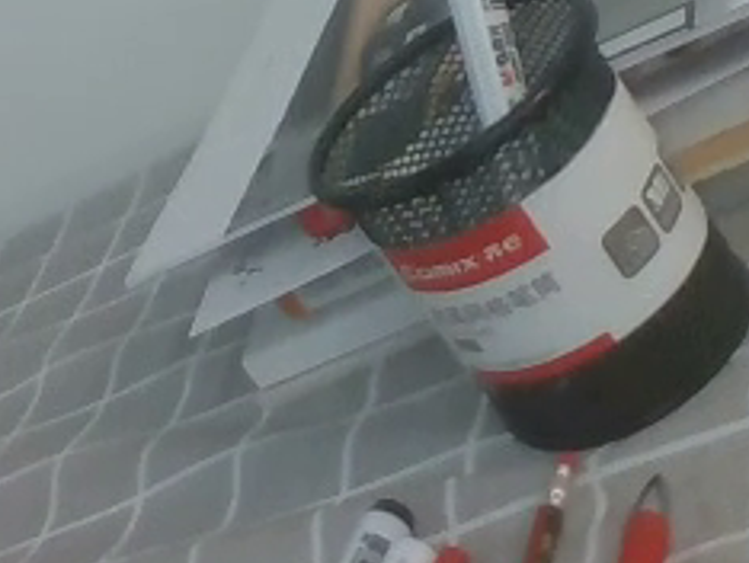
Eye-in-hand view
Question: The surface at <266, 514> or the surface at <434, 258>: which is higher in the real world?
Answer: the surface at <434, 258>

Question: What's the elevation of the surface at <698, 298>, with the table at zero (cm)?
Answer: approximately 1.9 centimeters

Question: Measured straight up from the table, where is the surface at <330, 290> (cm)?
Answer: approximately 2.8 centimeters

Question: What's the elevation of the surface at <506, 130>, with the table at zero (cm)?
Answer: approximately 9.5 centimeters

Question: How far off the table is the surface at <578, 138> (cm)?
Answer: approximately 7.8 centimeters

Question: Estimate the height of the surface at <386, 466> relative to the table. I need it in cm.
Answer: approximately 0.0 centimeters

